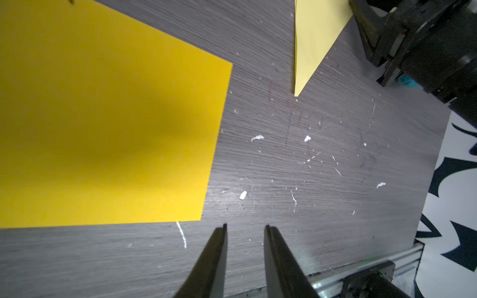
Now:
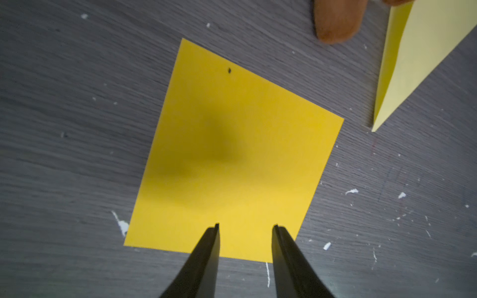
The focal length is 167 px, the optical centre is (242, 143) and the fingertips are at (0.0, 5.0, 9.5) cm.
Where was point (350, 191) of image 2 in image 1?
[255, 138]
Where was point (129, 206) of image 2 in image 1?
out of view
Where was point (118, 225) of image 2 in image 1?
out of view
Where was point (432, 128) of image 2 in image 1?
[321, 74]
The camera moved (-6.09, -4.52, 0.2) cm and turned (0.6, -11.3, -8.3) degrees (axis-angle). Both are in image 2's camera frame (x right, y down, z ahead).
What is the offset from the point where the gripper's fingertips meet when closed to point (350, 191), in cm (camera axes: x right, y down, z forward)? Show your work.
Same point in image 1: (255, 138)
Lens distortion: small
Corrected for the turn = (255, 138) rotated by (-0.6, 11.3, 8.3) degrees = (289, 144)
Parallax in x = 289 - 350 = -61 px
Pixels from centre = 289 - 242 = 47 px
Depth = (focal length · move right - pixels from centre · move ahead) / parallax = (167 · (-6.09) - 47 · 0.2) / (-61) = (-1017.03 - 9.4) / (-61) = -1026.43 / (-61) = 16.8 cm
Right of the camera ≈ 10.8 cm
Down from the camera ≈ 4.6 cm
From the fingertips = (right, down, depth) - fingertips = (10.8, 4.6, 16.8) - (0.0, 5.0, 9.5) = (10.8, -0.4, 7.3) cm
Between the fingers? no
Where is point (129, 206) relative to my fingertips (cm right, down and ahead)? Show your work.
Same point in image 1: out of view, so can't triangulate
Depth ≈ 11.8 cm
Right of the camera ≈ -8.1 cm
Down from the camera ≈ 4.2 cm
From the fingertips = (right, down, depth) - fingertips = (-8.1, 4.2, 11.8) - (0.0, 5.0, 9.5) = (-8.1, -0.8, 2.3) cm
Between the fingers? no
